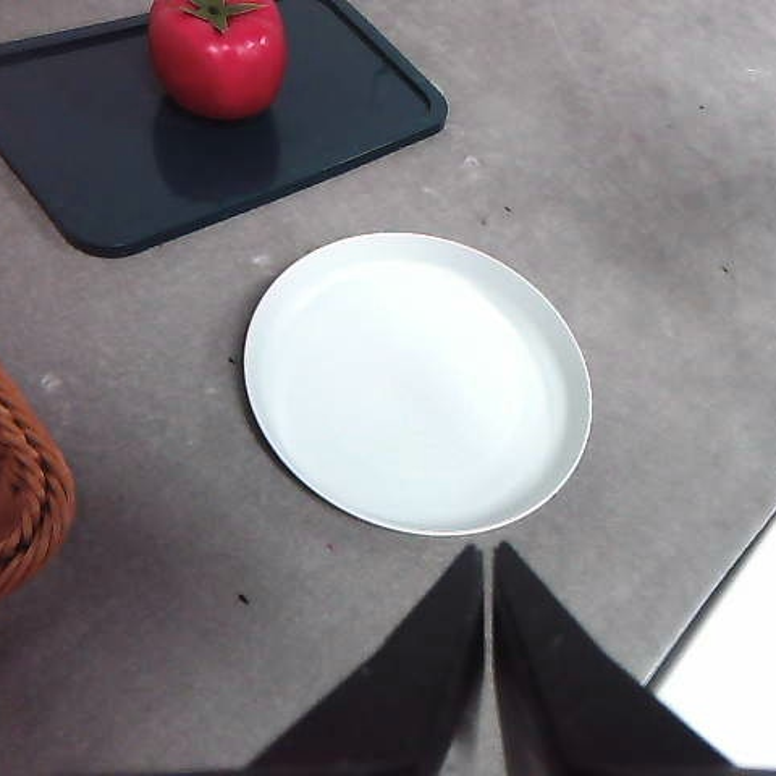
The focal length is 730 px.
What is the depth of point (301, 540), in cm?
34.2
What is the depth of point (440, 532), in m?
0.354
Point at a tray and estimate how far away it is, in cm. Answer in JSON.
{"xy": [73, 160], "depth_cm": 40.6}
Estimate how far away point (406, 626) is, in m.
0.093
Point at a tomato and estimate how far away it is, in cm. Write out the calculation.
Location: (219, 57)
Opposite edges: (152, 60), (286, 60)
Size in the image = 286 − 152 = 134 px
Actual size ≈ 7.5 cm
Depth = focal length × actual size / size in the image = 730 × 7.5 / 134 = 40.9 cm
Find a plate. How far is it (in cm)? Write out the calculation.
Location: (416, 382)
Opposite edges: (249, 324), (585, 444)
Size in the image = √((585 − 249)² + (444 − 324)²) = 357 px
Actual size ≈ 18.9 cm
Depth = focal length × actual size / size in the image = 730 × 18.9 / 357 = 38.6 cm
